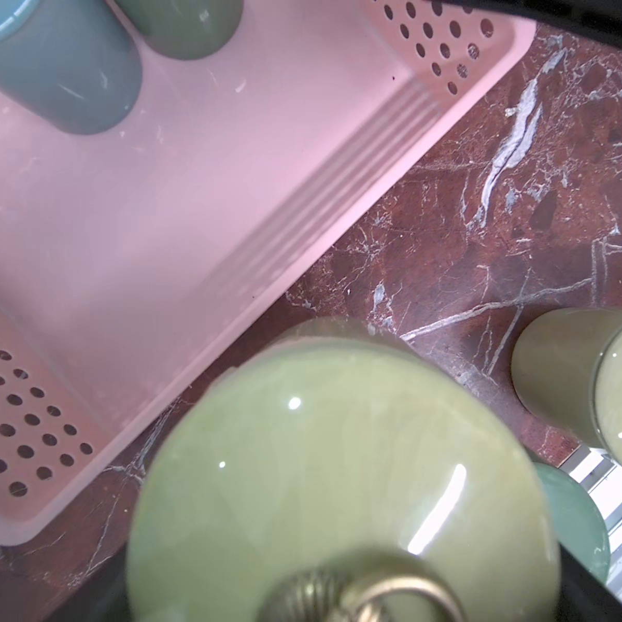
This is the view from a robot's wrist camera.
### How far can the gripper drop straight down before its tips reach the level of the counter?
approximately 14.8 centimeters

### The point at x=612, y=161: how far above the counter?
approximately 0.0 centimeters

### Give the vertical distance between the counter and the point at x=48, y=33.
approximately 7.6 centimeters

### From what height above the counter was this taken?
approximately 24.3 centimeters

